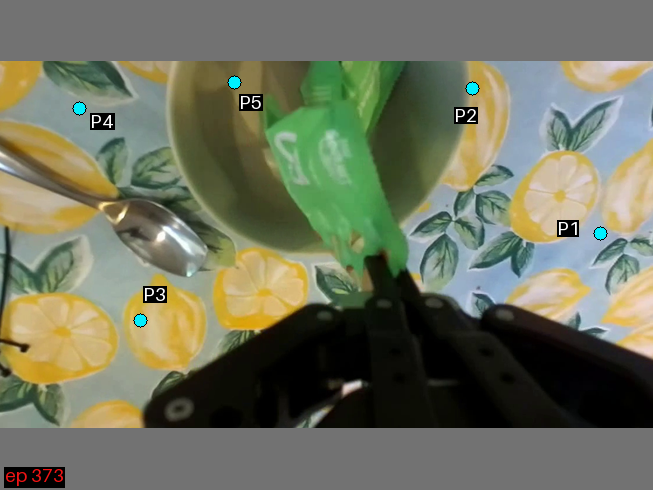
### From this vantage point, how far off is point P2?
Judging by eye, point P2 is 279 millimeters from the camera.

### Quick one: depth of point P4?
Along the camera's viewing axis, point P4 is 228 millimeters out.

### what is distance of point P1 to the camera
In this image, the depth of point P1 is roughly 370 millimeters.

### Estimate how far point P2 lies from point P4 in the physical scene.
Measured point to point, point P4 and point P2 are 236 millimeters apart.

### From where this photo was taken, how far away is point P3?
The picture puts point P3 at a depth of 299 millimeters.

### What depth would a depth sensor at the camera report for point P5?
From the lens, point P5 is about 238 millimeters away.

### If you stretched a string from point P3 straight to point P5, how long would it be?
The actual distance between point P3 and point P5 is close to 176 millimeters.

